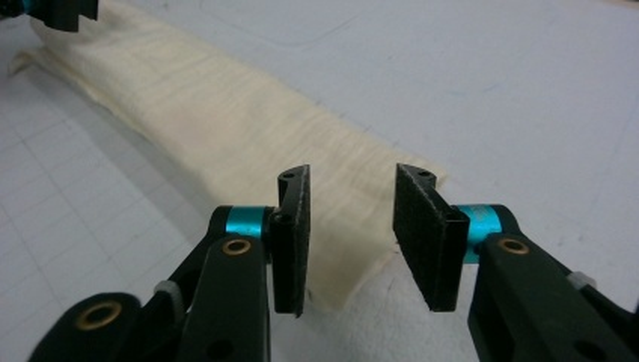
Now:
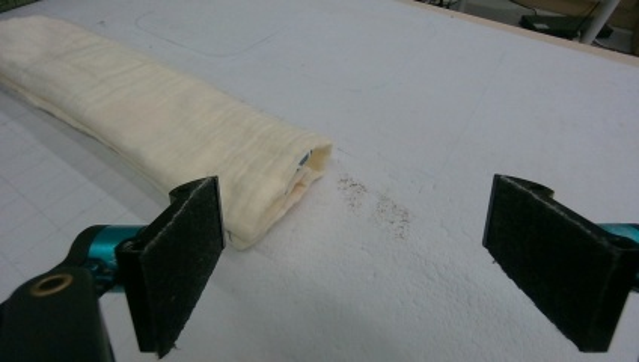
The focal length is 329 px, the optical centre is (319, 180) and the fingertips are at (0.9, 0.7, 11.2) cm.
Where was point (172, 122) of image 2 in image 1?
[242, 137]
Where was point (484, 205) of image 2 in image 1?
out of view
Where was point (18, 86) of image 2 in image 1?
[78, 77]
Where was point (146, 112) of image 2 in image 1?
[212, 120]
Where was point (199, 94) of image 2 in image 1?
[272, 97]
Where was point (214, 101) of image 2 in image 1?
[290, 108]
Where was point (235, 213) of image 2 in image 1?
[323, 275]
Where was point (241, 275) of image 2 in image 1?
[324, 350]
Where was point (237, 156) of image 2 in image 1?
[323, 192]
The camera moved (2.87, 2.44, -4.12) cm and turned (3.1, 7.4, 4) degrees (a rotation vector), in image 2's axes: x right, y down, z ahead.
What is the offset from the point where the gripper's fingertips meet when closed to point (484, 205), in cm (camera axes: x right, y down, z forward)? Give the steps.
Match in image 1: out of view, so can't triangulate
Estimated depth ~ 19.2 cm
Right of the camera = (x - centre x) * depth / focal length = (484 - 319) * 19.2 / 329 = 9.6 cm
Down from the camera = (y - centre y) * depth / focal length = (205 - 180) * 19.2 / 329 = 1.5 cm
From the fingertips = (right, down, depth) - fingertips = (9.6, 1.5, 19.2) - (0.9, 0.7, 11.2) = (8.7, 0.8, 8.0) cm
Between the fingers? no
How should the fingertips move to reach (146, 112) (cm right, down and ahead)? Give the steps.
Match in image 1: (212, 120)
Lens distortion: small
Corrected for the turn = (212, 120) rotated by (-3.1, -7.4, -4) degrees = (160, 145)
Parallax in y = 145 - 112 = 33 px
Pixels from centre = 145 - 180 = -35 px
Depth = (focal length * move down - pixels from centre * move ahead) / parallax = (329 * 2.44 - (-35) * (-4.12)) / 33 = (802.76 - 144.2) / 33 = 658.56 / 33 = 20.0 cm
Right of the camera = (x - centre x) * depth / focal length = (146 - 319) * 20.0 / 329 = -10.5 cm
Down from the camera = (y - centre y) * depth / focal length = (112 - 180) * 20.0 / 329 = -4.1 cm
From the fingertips = (right, down, depth) - fingertips = (-10.5, -4.1, 20.0) - (0.9, 0.7, 11.2) = (-11.4, -4.8, 8.8) cm
Between the fingers? no
